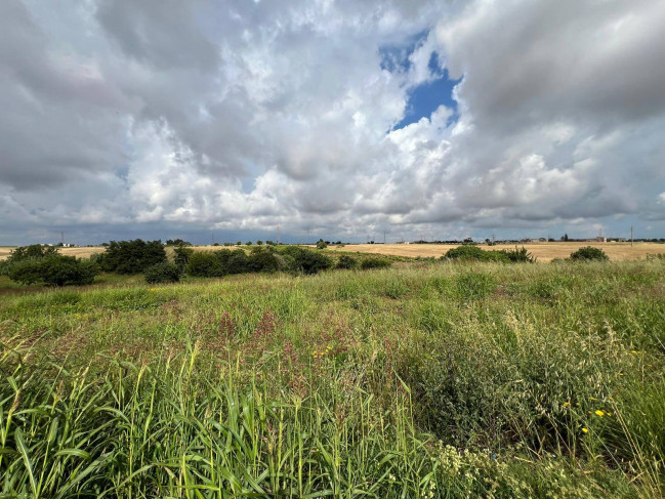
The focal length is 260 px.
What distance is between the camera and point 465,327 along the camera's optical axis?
169 inches

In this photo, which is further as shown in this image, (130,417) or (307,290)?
(307,290)

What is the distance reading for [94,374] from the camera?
2.46 m

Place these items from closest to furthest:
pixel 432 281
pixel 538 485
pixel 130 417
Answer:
pixel 538 485, pixel 130 417, pixel 432 281

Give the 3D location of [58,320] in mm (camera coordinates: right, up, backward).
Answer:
(-8211, -2165, -7903)

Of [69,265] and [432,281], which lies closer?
[432,281]

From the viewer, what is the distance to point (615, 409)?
206 centimetres

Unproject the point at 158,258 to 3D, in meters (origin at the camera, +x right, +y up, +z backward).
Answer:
(-25.60, -1.56, -38.78)

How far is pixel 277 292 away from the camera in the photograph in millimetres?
10153

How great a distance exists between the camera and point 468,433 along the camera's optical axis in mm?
2385

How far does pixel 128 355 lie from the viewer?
321cm

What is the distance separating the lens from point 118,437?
1.91 metres

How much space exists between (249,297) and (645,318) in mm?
9748

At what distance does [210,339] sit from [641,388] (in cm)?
535

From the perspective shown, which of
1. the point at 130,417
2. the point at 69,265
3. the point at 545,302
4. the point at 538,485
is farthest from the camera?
the point at 69,265

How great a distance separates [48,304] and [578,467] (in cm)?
1739

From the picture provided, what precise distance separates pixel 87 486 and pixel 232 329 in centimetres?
305

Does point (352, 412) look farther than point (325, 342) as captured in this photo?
No

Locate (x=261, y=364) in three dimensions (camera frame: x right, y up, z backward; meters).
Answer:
(-0.73, -1.21, -2.74)

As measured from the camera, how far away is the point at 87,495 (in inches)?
61.4

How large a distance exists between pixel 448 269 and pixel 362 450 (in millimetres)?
12706

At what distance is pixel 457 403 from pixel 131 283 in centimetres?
3264

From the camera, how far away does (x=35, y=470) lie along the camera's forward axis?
59.2 inches
